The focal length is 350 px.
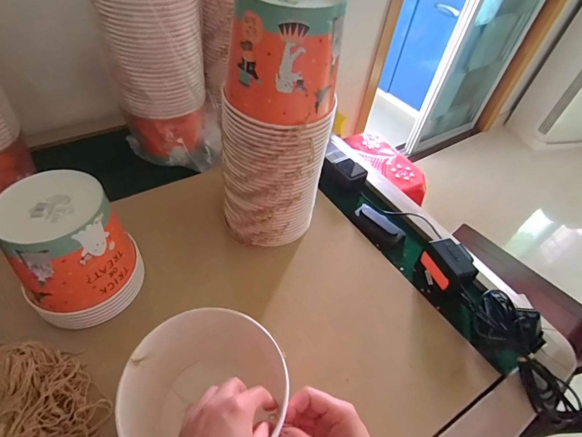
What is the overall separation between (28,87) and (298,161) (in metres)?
0.610

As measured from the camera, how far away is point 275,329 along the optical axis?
54.5 cm

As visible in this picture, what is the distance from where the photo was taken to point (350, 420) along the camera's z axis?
1.120 ft

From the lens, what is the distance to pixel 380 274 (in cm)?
60.7

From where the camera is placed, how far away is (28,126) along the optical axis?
0.702 m

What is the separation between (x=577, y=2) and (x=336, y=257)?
2.419 meters

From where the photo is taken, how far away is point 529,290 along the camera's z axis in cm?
108.5

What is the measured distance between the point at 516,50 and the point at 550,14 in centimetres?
22.2

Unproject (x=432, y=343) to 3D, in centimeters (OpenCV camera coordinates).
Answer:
(21.5, 19.0, 55.1)

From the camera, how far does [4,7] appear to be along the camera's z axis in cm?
61.2

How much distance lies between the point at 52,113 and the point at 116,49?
298 mm

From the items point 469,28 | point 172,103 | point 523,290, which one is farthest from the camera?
point 469,28

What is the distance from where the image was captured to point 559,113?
7.554 ft

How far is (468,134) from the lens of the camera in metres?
2.530

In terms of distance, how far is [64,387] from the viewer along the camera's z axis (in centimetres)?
42.0

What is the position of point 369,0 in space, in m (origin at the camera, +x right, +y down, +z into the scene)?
(0.262, -0.739, 1.209)

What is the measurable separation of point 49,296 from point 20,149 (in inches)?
12.17

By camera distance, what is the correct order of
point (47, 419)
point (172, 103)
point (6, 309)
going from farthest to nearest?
point (172, 103)
point (6, 309)
point (47, 419)

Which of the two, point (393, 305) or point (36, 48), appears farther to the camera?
point (36, 48)

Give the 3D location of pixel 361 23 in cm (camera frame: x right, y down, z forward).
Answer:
(24.7, -69.5, 126.7)

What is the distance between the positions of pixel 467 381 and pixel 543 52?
96.74 inches

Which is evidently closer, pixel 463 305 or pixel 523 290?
pixel 463 305

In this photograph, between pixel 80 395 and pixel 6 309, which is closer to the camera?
pixel 80 395
